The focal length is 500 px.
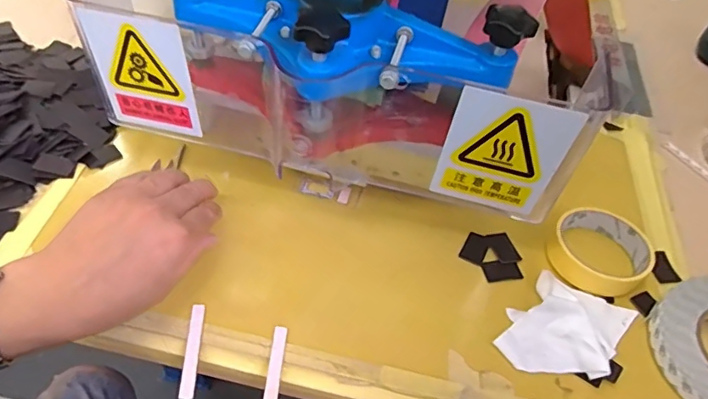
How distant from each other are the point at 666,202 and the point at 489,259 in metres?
0.23

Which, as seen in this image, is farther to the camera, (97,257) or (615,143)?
(615,143)

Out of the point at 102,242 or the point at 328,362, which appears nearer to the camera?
the point at 102,242

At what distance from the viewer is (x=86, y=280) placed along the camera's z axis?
0.33 m

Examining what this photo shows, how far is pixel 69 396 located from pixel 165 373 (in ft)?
1.95

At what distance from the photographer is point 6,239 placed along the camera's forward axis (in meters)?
0.44

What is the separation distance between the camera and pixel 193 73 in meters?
0.46

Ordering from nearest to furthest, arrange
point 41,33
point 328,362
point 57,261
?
point 57,261
point 328,362
point 41,33

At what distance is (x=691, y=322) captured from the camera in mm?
432

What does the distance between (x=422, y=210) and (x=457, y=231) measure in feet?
0.13

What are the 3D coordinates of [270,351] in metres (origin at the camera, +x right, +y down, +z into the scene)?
(-0.067, 0.121, 0.389)

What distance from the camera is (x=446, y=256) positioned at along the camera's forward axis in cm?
47.7

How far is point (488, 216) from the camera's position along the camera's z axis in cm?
50.5

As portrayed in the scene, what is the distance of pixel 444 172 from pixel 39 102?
0.43 m

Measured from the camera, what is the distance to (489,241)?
48.7 centimetres

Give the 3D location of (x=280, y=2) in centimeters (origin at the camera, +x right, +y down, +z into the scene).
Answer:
(-5.6, -14.7, 38.9)

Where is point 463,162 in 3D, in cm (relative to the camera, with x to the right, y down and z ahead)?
(8.1, -2.6, 37.9)

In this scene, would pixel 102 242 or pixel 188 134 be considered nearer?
pixel 102 242

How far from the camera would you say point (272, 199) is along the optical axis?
19.50 inches

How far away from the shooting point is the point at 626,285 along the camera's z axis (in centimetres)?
45.6

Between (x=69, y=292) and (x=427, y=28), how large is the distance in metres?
0.31

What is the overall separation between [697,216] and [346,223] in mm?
383

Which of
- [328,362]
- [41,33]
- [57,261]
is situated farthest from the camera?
[41,33]
